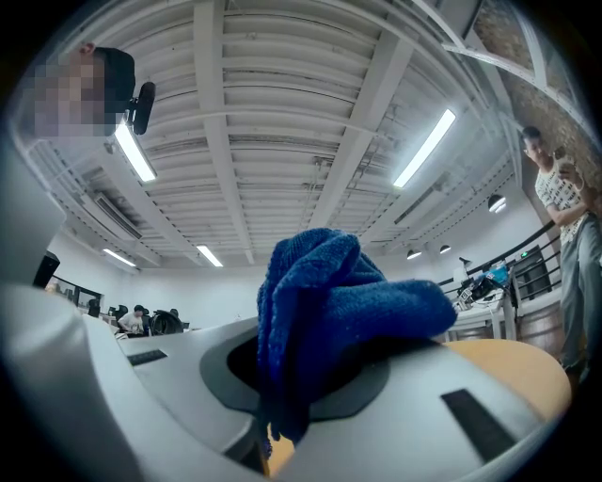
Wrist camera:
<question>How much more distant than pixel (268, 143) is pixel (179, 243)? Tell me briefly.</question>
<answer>Behind pixel (268, 143), at a greater camera distance, sits pixel (179, 243), by 1.24m.</answer>
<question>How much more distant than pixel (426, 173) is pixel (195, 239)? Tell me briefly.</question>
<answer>Behind pixel (426, 173), at a greater camera distance, sits pixel (195, 239), by 1.19m.</answer>
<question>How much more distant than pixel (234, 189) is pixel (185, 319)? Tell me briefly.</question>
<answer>Behind pixel (234, 189), at a greater camera distance, sits pixel (185, 319), by 0.87m.</answer>
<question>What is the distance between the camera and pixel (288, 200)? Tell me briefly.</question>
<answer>Along the camera's viewing axis, pixel (288, 200) is 2.44m out.</answer>
